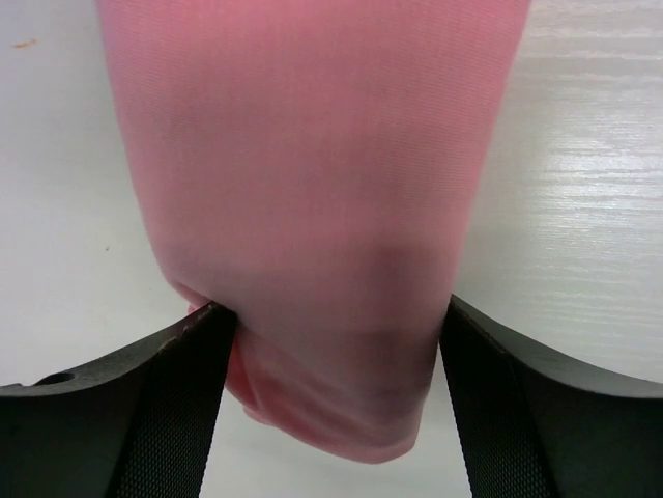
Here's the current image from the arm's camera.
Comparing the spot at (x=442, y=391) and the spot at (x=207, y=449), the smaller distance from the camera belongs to the spot at (x=207, y=449).
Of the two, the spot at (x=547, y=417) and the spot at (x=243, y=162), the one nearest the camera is the spot at (x=547, y=417).
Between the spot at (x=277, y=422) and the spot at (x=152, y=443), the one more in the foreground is the spot at (x=152, y=443).
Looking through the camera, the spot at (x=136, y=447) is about 0.077 metres away.
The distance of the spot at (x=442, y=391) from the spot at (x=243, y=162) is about 0.128 metres.
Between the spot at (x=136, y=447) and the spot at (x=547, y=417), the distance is 0.076 metres.
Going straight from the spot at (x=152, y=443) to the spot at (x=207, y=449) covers 0.039 metres.
